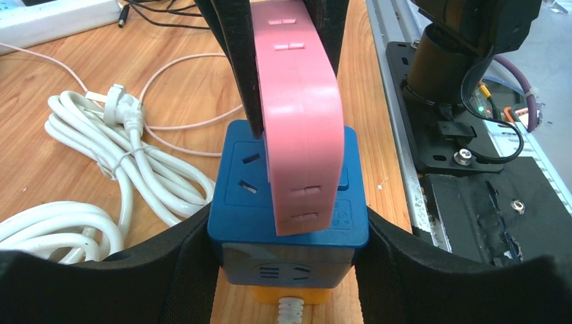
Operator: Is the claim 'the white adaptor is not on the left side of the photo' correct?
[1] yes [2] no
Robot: 2
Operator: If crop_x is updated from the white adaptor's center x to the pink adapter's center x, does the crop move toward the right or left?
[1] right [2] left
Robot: 1
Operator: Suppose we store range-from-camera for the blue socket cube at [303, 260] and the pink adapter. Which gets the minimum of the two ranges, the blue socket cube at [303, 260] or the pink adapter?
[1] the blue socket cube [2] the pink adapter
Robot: 2
